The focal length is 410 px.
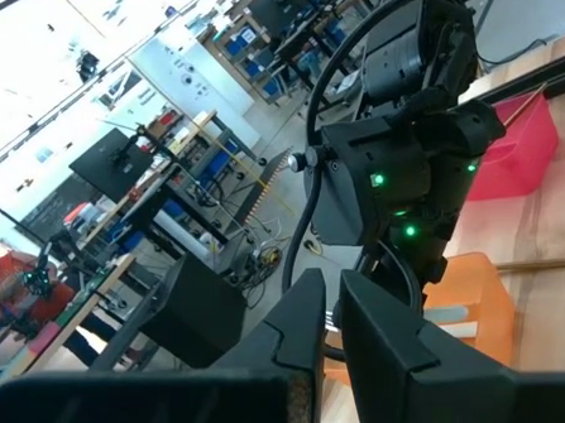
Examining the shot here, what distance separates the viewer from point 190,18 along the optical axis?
519.7 centimetres

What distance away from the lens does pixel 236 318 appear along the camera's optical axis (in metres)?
2.808

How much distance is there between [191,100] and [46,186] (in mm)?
1930

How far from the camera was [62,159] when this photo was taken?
442.4 cm

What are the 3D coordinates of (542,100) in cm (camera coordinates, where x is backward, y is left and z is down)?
(-49.2, -32.1, -13.7)

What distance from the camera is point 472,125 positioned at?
0.275 meters

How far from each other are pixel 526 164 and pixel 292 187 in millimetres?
3654

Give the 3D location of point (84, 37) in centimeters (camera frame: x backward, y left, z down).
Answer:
(-457.3, 219.0, -192.9)

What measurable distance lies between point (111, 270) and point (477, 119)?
2.868 m

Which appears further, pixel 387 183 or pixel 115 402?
pixel 387 183

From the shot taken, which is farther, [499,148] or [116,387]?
[499,148]

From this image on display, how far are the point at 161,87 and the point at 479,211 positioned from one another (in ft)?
16.371

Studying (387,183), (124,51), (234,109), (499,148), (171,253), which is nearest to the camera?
(387,183)

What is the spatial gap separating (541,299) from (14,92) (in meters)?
5.019

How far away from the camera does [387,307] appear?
0.080 metres

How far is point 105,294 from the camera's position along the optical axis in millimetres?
2717

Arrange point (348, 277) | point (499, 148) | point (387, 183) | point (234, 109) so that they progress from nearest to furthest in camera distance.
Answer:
point (348, 277) → point (387, 183) → point (499, 148) → point (234, 109)

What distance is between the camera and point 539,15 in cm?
269.7

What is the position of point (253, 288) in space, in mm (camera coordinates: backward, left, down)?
(-3104, 216, 582)

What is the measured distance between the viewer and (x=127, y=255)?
9.395 ft

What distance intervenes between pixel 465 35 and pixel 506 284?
279 mm

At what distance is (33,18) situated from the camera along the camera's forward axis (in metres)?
4.256

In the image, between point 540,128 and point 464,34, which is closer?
point 464,34
